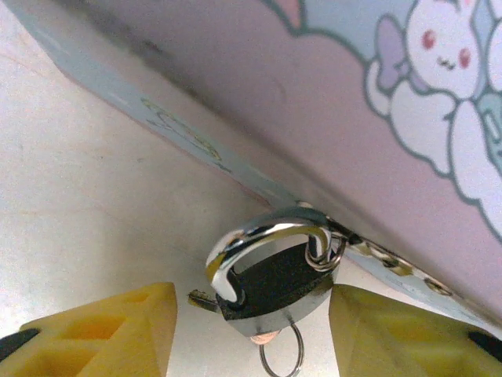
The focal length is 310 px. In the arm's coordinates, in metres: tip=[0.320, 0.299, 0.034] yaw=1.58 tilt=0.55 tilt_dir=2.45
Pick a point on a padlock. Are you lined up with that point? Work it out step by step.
Padlock: pixel (274, 285)
Spot straight below the gripper: (253, 298)
Error right in the picture ≈ 0.000 m
Error up in the picture ≈ 0.009 m
Picture right, in the arm's axes = (cos(yaw), sin(yaw)) = (cos(1.58), sin(1.58)) = (-0.009, 1.000)
Picture up, in the arm's axes = (-sin(yaw), cos(yaw)) = (-1.000, -0.009)
Move = error right × picture right + error up × picture up = 0.000 × (-0.009, 1.000) + 0.009 × (-1.000, -0.009) = (-0.009, 0.000) m
New position = tip + move = (0.320, 0.299) + (-0.009, 0.000) = (0.311, 0.299) m
Length of the move = √((-0.009)² + 0.000²) = 0.009 m
Lined up (within 0.02 m)? 0.009 < 0.02, so yes
